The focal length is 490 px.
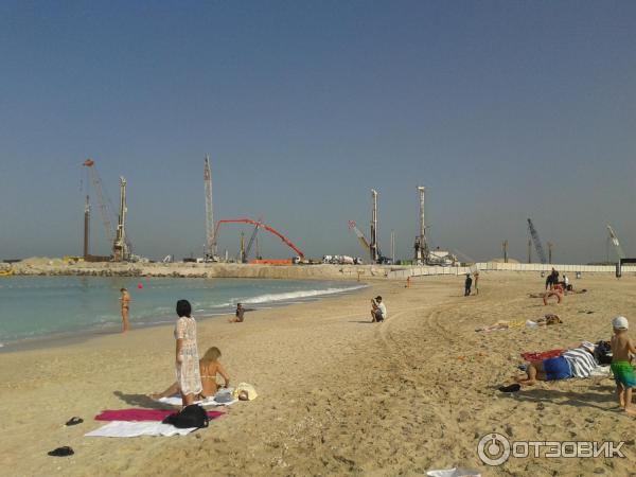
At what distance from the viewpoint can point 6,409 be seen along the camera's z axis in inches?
299

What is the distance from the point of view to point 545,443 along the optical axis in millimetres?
5027

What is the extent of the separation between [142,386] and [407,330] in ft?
28.0

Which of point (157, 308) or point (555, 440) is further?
point (157, 308)

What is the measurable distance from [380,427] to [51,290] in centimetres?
5394

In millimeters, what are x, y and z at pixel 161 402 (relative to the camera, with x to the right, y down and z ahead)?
(-2396, 2510, 7449)

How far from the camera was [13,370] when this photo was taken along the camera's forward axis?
36.1 feet

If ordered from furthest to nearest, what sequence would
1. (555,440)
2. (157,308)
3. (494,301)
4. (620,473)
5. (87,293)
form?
(87,293) → (157,308) → (494,301) → (555,440) → (620,473)

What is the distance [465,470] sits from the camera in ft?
15.0

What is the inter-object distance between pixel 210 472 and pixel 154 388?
415cm

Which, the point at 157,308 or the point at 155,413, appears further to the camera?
the point at 157,308

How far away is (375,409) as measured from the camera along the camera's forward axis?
259 inches

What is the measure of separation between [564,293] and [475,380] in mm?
18285

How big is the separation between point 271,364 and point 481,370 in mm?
4335

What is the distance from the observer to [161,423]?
6.36 meters

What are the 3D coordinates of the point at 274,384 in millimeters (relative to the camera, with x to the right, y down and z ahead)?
(-767, 2540, 8469)

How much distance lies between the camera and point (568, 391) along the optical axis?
667 cm

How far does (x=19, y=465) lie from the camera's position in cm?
527

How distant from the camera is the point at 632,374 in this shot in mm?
5820

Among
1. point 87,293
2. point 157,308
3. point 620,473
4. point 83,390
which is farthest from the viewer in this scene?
point 87,293

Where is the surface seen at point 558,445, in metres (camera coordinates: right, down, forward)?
(2.44, 2.11, 4.95)

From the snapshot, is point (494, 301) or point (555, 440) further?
point (494, 301)

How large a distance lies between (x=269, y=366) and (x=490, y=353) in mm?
4516
